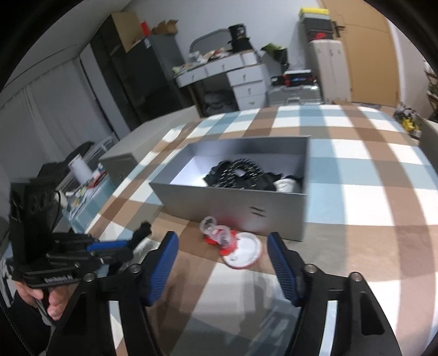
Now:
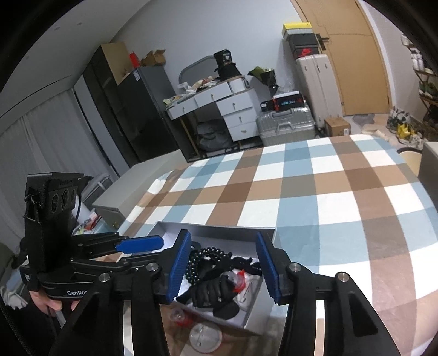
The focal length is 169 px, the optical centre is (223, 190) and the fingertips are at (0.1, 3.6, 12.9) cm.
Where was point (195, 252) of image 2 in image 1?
[228, 164]
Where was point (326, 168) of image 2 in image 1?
[338, 123]
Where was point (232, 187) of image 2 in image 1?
[252, 131]
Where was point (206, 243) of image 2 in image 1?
[237, 157]
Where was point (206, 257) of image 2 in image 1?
[239, 168]
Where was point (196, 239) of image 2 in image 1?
[226, 158]
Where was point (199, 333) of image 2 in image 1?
[234, 246]
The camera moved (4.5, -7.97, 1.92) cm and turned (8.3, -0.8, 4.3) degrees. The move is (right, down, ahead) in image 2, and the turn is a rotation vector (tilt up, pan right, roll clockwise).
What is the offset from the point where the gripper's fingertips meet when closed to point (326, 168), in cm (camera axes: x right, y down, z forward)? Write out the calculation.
Match in image 1: (338, 123)
Lens distortion: too large to triangulate
Depth by eye ≈ 28.8 cm
Right of the camera ≈ 20.2 cm
Down from the camera ≈ -4.4 cm
Offset = (right, down, depth) - fingertips = (20.2, -4.4, 28.8) - (0.1, 3.6, 12.9) = (20.1, -8.0, 15.9) cm
Between the fingers? no
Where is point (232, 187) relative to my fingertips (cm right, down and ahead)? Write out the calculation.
Match in image 1: (252, 131)
Lens distortion: too large to triangulate
Depth by eye ≈ 36.8 cm
Right of the camera = (x - centre x) · depth / focal length = (232 - 223) · 36.8 / 169 = 2.0 cm
Down from the camera = (y - centre y) · depth / focal length = (187 - 190) · 36.8 / 169 = -0.7 cm
Offset = (right, down, depth) - fingertips = (2.0, -0.7, 36.8) - (0.1, 3.6, 12.9) = (1.9, -4.3, 23.9) cm
Between the fingers? no
